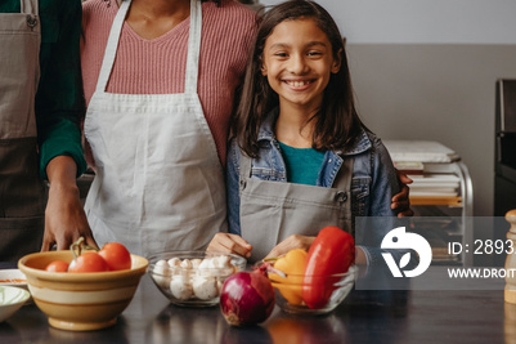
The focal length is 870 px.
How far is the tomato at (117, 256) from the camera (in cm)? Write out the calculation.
Edge pixels: (99, 253), (130, 253)
Real size ≈ 4.2 cm
Size in pixels = 130 - 99 = 31 px
Depth = focal length × real size / size in pixels = 870 × 4.2 / 31 = 117.9 cm
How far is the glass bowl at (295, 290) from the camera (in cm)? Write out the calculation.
Edge pixels: (269, 279), (358, 271)
Real size ≈ 12.2 cm
Size in pixels = √((358 - 269)² + (279 - 271)²) = 89 px
Depth = focal length × real size / size in pixels = 870 × 12.2 / 89 = 119.3 cm
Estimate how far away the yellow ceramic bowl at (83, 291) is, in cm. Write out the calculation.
Edge pixels: (17, 262), (146, 271)
Real size ≈ 16.8 cm
Size in pixels = √((146 - 17)² + (271 - 262)²) = 129 px
Depth = focal length × real size / size in pixels = 870 × 16.8 / 129 = 113.3 cm
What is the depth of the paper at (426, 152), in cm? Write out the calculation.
Edge pixels: (388, 151), (455, 151)
Real size ≈ 22.6 cm
Size in pixels = 455 - 388 = 67 px
Depth = focal length × real size / size in pixels = 870 × 22.6 / 67 = 293.5 cm
